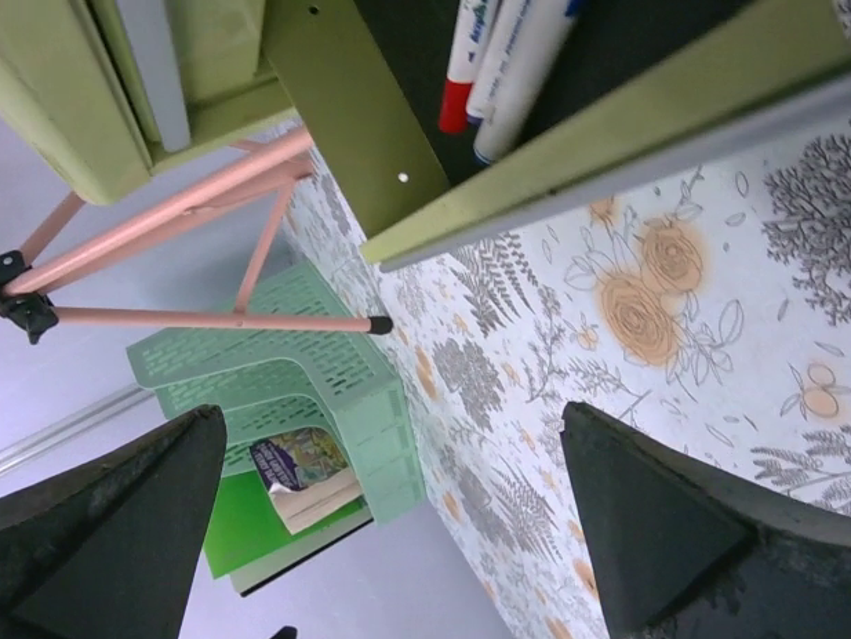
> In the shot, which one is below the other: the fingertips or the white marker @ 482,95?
The fingertips.
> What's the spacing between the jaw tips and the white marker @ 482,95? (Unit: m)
Approximately 0.134 metres.
